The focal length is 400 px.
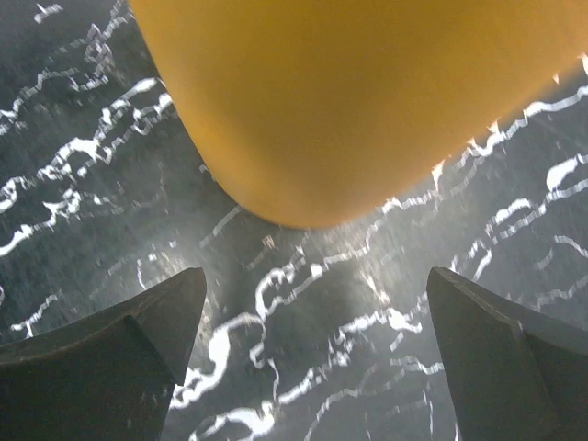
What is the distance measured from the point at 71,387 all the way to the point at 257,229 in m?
0.164

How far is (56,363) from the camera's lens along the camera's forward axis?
0.224 ft

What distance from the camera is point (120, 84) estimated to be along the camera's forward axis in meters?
0.235

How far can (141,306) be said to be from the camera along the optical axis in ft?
0.342

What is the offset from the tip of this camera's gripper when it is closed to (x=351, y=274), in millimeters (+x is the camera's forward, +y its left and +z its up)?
(84, -32, -12)

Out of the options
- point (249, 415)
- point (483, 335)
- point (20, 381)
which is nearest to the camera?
point (20, 381)

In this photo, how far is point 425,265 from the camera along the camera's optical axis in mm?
235

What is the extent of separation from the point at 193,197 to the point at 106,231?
0.052 meters

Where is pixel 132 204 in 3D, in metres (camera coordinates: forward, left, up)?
(0.231, 0.091, 0.009)

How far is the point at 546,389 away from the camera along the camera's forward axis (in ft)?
0.224

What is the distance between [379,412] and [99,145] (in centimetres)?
22.3

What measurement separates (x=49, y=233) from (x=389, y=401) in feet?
0.706

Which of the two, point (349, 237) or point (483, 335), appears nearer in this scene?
point (483, 335)

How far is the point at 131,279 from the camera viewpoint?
22.8cm

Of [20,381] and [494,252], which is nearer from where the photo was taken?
[20,381]

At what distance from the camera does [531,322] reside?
8.5cm

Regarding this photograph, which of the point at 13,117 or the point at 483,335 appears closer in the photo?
the point at 483,335

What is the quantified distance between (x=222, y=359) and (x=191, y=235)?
0.072 m

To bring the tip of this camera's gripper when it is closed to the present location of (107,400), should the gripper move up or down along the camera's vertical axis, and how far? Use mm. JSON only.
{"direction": "down", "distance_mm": 18}

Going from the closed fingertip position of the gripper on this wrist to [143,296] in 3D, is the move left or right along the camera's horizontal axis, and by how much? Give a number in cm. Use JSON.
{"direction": "left", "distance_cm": 4.4}

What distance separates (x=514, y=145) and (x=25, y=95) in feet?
0.954

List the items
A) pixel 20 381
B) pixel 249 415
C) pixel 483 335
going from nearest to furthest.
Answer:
1. pixel 20 381
2. pixel 483 335
3. pixel 249 415

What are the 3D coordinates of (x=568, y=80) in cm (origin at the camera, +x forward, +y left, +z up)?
(24.6, -17.8, 9.1)

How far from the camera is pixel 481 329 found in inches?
3.78

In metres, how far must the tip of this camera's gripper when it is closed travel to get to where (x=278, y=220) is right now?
0.071

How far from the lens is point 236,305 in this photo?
0.229 meters

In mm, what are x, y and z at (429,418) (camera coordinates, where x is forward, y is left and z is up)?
(229, -81, -118)
